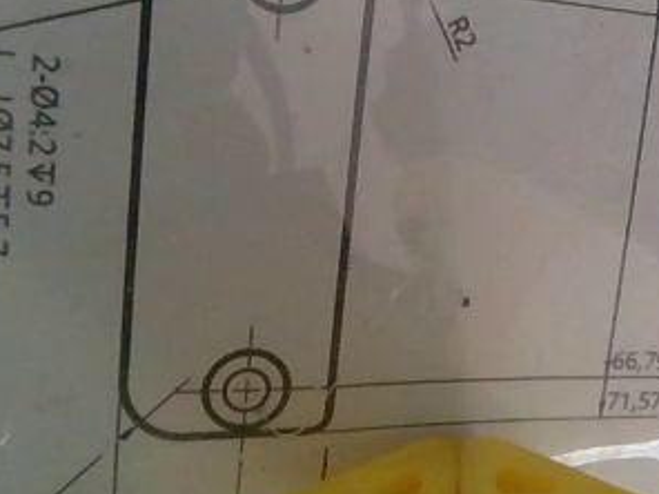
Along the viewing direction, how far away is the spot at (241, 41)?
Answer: 8cm
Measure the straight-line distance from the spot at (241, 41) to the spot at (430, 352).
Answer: 4cm
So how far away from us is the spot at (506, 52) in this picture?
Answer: 8cm
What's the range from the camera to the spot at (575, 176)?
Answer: 9cm
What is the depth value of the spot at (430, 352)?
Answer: 9cm
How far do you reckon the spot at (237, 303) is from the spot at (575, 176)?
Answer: 4cm
